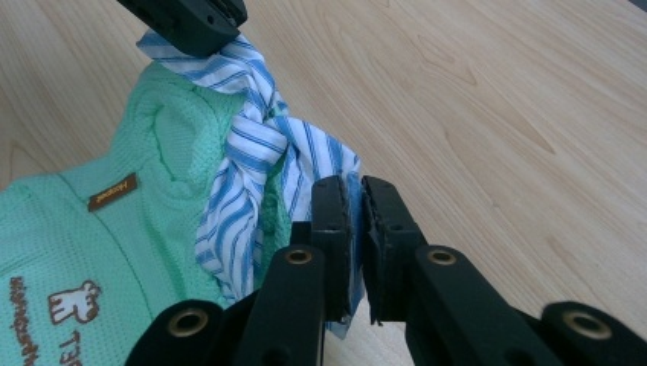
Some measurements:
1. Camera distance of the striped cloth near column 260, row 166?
96 millimetres.
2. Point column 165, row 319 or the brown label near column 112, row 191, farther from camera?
The brown label near column 112, row 191.
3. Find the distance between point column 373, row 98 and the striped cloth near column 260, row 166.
158 millimetres.
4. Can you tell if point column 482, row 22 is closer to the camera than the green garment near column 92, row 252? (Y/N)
N.
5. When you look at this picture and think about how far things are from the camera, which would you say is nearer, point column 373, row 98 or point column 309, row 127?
Point column 309, row 127.
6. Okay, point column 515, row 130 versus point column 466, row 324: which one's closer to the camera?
Point column 466, row 324.
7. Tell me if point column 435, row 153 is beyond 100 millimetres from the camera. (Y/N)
Y.
